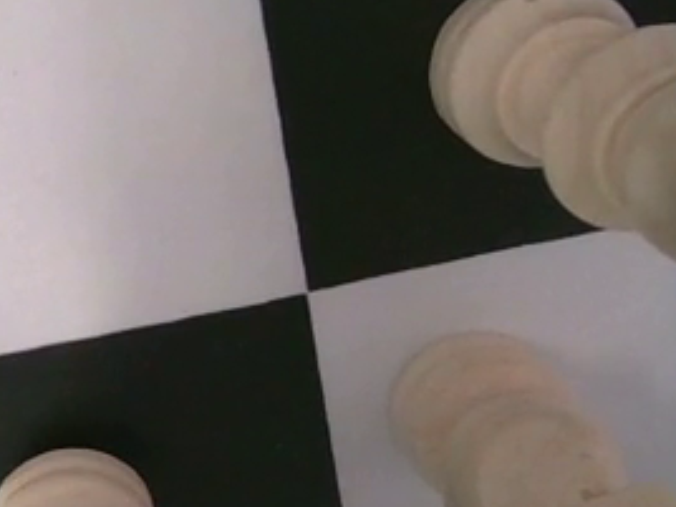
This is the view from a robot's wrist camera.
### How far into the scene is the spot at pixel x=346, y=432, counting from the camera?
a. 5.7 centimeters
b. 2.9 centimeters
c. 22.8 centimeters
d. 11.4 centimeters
d

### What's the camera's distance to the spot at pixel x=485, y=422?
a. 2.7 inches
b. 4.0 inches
b

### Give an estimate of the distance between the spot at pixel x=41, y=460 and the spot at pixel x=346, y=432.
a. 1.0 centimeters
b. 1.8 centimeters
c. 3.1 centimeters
c

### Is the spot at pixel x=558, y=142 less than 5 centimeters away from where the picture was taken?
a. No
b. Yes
a

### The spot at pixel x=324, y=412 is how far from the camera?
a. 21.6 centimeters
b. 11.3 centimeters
b

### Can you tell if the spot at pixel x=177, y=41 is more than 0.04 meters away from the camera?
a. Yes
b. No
a

